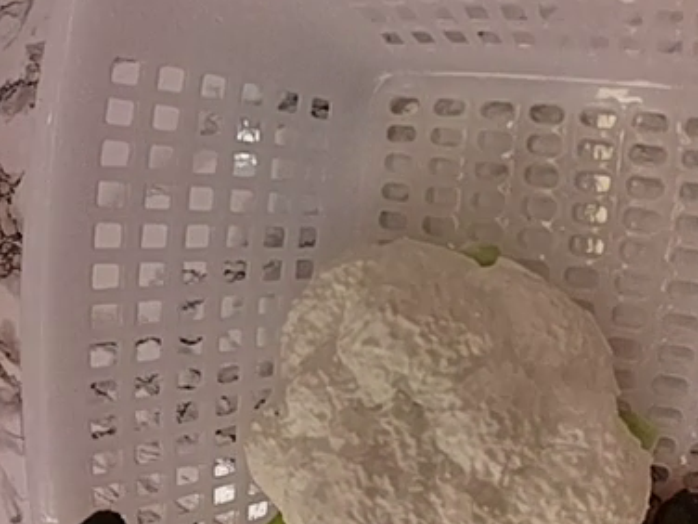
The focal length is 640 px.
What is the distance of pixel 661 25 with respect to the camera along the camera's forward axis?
0.14 m

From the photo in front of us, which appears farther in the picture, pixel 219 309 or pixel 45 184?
pixel 219 309

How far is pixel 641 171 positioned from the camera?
172 mm

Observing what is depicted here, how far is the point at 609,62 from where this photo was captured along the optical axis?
16.8 cm

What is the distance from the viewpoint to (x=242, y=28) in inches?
6.55

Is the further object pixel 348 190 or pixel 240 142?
pixel 348 190

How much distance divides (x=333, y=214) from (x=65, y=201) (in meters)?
0.09

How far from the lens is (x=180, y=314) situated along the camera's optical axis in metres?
0.18

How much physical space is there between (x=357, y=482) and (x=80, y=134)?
10.3cm

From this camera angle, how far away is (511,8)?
0.15 m

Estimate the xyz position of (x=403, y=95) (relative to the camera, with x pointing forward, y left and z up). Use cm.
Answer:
(20.9, -1.8, 5.5)

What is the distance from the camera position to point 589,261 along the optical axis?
0.18 m

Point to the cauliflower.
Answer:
(448, 437)

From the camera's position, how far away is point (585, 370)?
0.465 ft

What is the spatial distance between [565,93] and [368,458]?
12.1 centimetres

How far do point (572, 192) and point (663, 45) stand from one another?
5.2cm

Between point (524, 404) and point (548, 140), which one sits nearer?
point (524, 404)

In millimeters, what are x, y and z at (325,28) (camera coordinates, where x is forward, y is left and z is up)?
(181, 7, 69)
